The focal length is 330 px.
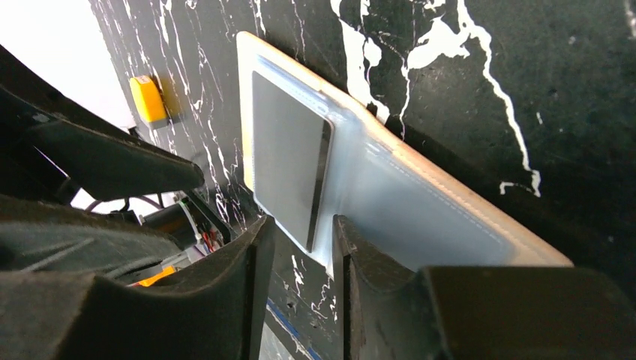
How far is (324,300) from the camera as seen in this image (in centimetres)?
21.7

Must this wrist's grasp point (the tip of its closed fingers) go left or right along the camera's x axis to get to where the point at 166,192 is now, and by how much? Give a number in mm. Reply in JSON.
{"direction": "left", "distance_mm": 81}

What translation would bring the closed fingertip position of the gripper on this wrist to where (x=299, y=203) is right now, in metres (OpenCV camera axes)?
(-0.002, -0.007, 0.022)

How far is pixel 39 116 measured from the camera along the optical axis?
0.154 m

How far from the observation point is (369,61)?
0.357 ft

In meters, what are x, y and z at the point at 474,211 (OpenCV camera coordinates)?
(0.045, 0.008, 0.094)

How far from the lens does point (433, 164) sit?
0.104m

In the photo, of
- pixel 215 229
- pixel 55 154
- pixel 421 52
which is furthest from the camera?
pixel 215 229

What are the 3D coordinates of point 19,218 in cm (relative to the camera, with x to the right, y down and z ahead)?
(-12.2, 1.4, 13.2)

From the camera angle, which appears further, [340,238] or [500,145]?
[340,238]

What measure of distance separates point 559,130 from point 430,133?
0.034 metres

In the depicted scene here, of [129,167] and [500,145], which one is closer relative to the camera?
[500,145]

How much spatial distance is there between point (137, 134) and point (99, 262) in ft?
1.833

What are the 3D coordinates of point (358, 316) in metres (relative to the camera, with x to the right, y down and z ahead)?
(0.009, 0.028, 0.069)

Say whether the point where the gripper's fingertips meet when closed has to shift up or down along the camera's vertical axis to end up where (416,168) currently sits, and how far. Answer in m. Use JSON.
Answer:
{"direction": "up", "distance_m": 0.022}

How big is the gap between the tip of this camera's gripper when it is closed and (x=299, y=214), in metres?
0.026

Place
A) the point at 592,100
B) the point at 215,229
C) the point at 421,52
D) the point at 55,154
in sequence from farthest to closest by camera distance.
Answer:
the point at 215,229 > the point at 55,154 > the point at 421,52 > the point at 592,100

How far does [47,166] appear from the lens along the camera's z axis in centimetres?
17.6

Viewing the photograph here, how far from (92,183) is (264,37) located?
126 millimetres

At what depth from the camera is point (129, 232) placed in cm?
14.4

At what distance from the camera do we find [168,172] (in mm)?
178

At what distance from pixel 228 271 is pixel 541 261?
0.080 meters

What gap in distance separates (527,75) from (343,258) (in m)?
0.068

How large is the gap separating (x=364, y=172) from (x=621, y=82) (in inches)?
3.07

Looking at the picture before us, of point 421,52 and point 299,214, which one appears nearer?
point 421,52

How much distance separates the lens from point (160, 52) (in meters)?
0.296

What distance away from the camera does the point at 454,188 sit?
9.8 centimetres
